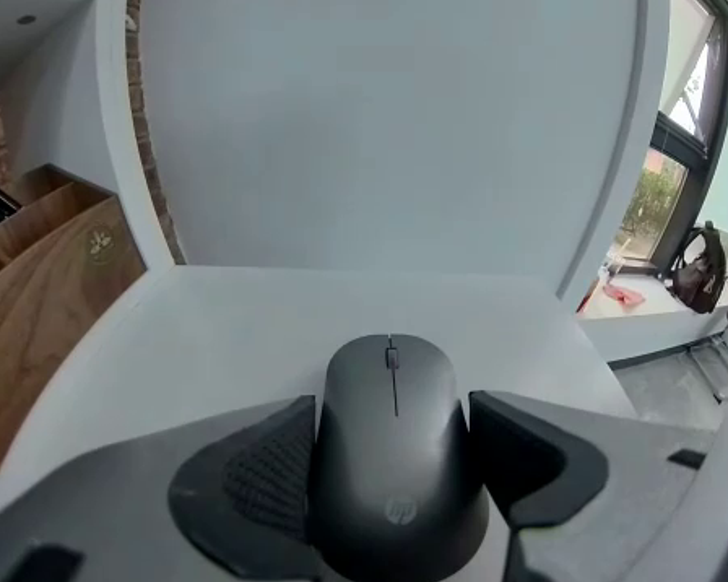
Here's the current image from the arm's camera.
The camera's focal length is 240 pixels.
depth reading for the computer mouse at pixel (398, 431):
8 centimeters
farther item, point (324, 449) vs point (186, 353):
point (186, 353)
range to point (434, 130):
39 centimeters
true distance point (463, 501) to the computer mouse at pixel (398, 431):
3 centimeters
